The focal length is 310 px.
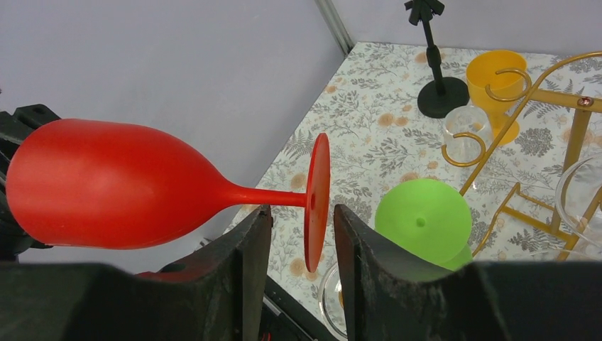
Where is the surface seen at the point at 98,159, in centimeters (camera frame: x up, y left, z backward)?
(0.8, 10.8, -15.9)

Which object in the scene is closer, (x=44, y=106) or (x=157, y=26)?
(x=44, y=106)

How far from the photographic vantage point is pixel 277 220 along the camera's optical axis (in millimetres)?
761

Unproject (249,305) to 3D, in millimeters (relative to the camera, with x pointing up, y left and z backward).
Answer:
(-39, 16, -91)

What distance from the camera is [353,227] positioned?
4.27 inches

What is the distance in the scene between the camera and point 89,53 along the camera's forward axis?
0.54 meters

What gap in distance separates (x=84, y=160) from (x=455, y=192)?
10.04 inches

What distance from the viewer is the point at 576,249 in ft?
0.65

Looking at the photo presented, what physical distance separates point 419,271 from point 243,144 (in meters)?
0.80

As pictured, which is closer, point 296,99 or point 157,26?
point 157,26

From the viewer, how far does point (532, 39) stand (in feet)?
2.05

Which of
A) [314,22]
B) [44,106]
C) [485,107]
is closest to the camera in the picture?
[44,106]

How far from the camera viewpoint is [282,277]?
0.68m

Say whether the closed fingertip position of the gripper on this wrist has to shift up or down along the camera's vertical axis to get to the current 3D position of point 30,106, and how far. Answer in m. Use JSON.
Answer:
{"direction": "up", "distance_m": 0.075}

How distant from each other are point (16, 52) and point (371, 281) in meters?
0.66

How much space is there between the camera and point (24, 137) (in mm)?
232

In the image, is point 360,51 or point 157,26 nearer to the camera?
point 157,26

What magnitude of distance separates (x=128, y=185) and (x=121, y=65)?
54.5 cm

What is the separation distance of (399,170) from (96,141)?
590 millimetres

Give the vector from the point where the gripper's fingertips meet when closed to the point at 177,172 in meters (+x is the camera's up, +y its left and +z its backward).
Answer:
(0.019, 0.068, -0.016)

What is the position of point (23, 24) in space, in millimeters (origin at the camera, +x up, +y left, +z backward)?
(235, 440, -479)

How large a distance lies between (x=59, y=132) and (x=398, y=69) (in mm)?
787

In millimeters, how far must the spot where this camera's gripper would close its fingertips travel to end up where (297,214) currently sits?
595

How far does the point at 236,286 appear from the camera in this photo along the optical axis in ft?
0.24

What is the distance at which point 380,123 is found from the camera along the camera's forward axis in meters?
0.75

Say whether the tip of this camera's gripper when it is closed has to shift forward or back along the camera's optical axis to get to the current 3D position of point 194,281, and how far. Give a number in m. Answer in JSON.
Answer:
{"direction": "back", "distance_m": 0.095}

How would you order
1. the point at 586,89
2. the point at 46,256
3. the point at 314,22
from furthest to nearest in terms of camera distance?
the point at 314,22 → the point at 46,256 → the point at 586,89
